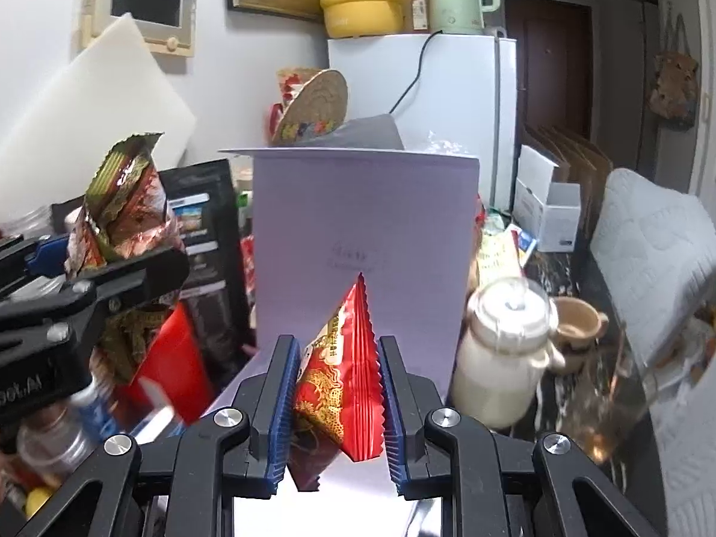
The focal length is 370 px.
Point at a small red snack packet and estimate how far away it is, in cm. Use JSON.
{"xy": [339, 401], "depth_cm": 8.6}
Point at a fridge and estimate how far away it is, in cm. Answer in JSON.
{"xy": [462, 102], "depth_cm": 86.7}
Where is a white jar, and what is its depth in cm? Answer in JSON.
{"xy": [506, 349], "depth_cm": 30.3}
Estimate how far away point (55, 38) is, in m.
0.33
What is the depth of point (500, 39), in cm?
75.8
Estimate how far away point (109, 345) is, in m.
0.14
